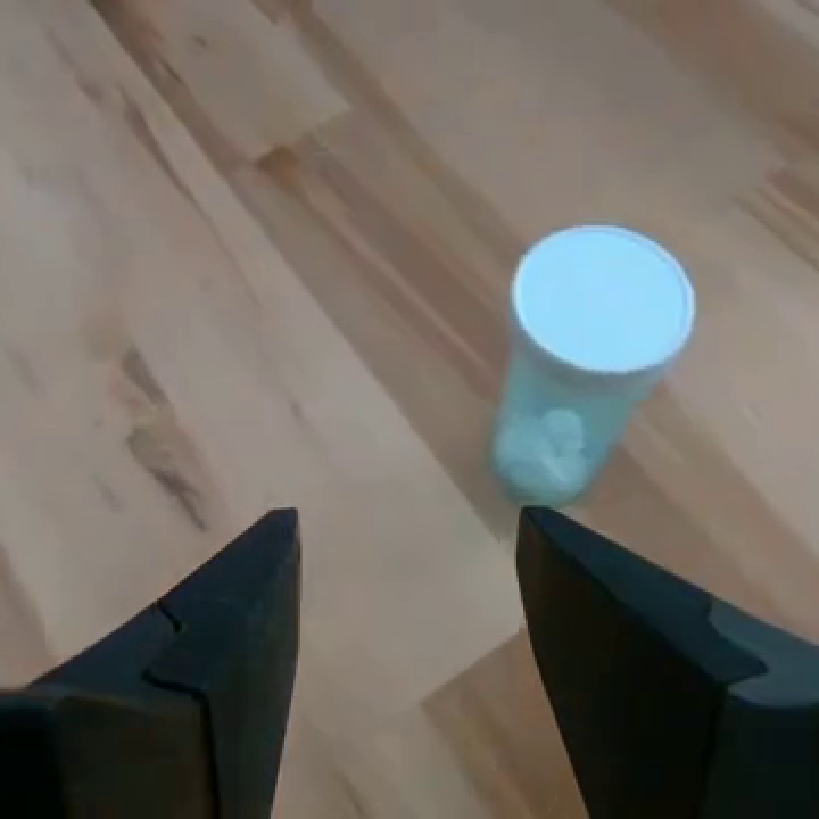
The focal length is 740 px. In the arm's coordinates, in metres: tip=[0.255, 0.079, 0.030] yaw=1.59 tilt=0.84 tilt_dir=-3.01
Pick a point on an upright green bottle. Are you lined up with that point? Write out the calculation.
Upright green bottle: pixel (588, 360)
Where the gripper would land if lowered vertically: (430, 605)
Offset right in the picture ≈ 0.025 m
Offset up in the picture ≈ 0.022 m
Picture right, in the arm's axes = (cos(yaw), sin(yaw)) = (cos(1.59), sin(1.59)) = (-0.019, 1.000)
Picture up, in the arm's axes = (-sin(yaw), cos(yaw)) = (-1.000, -0.019)
Move = offset right * picture right + offset up * picture up = 0.025 * (-0.019, 1.000) + 0.022 * (-1.000, -0.019) = (-0.022, 0.025) m
New position = tip + move = (0.255, 0.079) + (-0.022, 0.025) = (0.233, 0.104) m
Distance to move = sqrt((-0.022)^2 + 0.025^2) = 0.033 m
Lined up (within 0.02 m)? 0.033 >= 0.02, so no
